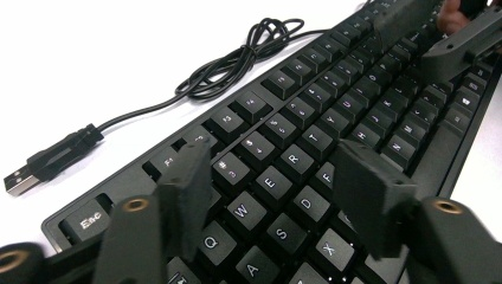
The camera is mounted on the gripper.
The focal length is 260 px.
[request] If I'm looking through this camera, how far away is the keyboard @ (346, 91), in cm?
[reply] about 17.3 centimeters
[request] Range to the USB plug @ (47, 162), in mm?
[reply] about 124 millimeters
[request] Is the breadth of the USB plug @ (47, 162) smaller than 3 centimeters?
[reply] yes
